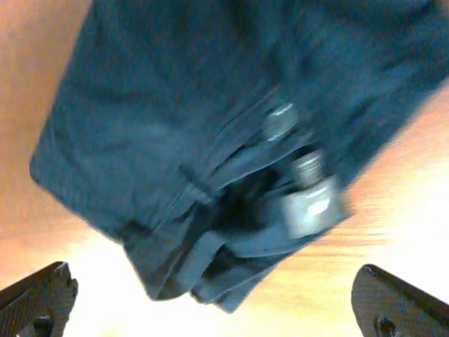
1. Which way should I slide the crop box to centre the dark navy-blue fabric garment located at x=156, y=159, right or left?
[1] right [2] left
[2]
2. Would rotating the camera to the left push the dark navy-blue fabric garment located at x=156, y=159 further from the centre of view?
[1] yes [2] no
[2]
